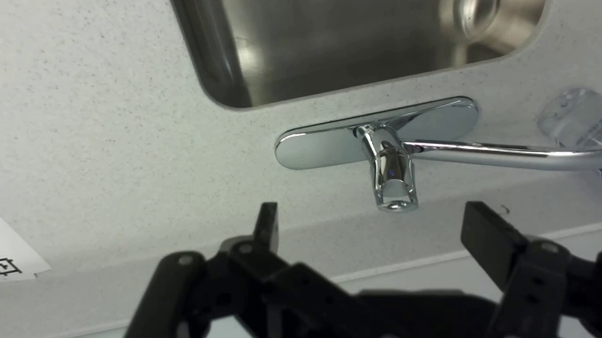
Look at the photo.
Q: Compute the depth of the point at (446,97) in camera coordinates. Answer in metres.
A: 0.419 m
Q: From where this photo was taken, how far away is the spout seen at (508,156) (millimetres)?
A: 346 mm
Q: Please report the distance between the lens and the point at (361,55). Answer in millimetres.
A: 460 mm
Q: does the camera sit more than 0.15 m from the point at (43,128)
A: yes
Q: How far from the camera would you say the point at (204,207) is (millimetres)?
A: 475 mm
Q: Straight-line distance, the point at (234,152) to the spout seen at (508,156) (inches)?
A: 11.9 in
